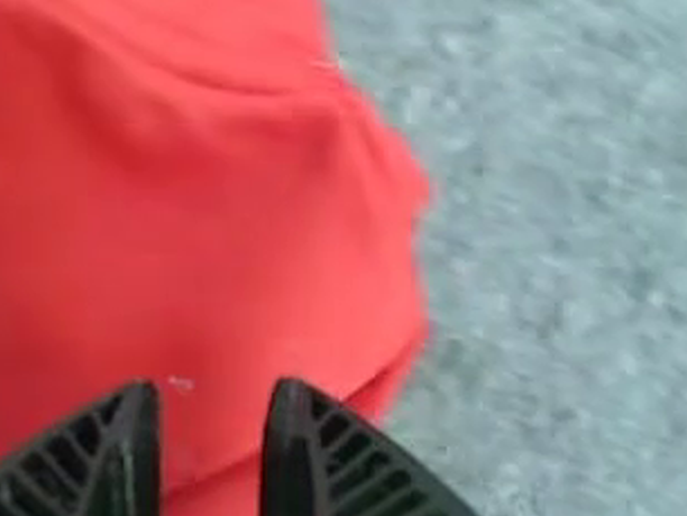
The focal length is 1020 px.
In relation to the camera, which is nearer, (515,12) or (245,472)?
(245,472)

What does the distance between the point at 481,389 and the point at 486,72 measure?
0.064 metres

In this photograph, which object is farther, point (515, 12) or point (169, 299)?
point (515, 12)

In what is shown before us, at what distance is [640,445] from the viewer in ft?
0.600

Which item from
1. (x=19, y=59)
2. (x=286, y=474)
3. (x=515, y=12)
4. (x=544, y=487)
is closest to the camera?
(x=286, y=474)

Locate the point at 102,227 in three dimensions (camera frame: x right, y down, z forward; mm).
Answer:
(-37, -5, 153)

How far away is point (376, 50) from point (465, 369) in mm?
68

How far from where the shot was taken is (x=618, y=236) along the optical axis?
0.194 metres

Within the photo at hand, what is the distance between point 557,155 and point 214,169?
76mm

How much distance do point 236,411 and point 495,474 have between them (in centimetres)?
5.2

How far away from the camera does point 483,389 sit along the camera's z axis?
188 millimetres

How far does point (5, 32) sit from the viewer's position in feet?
0.474

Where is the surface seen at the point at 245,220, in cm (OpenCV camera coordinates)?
(-1.5, -0.6, 15.7)

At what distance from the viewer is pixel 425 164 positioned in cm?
20.2

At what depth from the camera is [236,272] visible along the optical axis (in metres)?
0.158

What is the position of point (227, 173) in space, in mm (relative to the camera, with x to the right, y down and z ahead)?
(-18, -13, 155)

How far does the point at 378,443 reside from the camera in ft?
0.379

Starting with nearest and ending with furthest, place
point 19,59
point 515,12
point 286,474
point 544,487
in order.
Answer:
point 286,474, point 19,59, point 544,487, point 515,12

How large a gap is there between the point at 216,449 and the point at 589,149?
94 mm

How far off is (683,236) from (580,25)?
47 mm

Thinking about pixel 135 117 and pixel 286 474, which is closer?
pixel 286 474

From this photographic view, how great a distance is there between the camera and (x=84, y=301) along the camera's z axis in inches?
6.01

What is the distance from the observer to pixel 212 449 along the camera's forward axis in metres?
0.156
